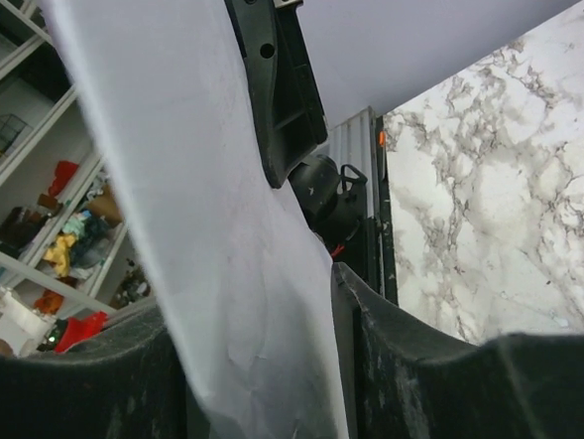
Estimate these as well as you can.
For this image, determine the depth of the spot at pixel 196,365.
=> ~3.1 in
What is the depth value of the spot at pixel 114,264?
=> ~90.8 in
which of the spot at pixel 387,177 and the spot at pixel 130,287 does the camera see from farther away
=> The spot at pixel 130,287
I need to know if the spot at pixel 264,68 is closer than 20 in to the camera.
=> Yes
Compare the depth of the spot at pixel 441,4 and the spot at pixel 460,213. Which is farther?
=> The spot at pixel 441,4
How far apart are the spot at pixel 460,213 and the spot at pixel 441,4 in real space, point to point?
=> ~13.9 in
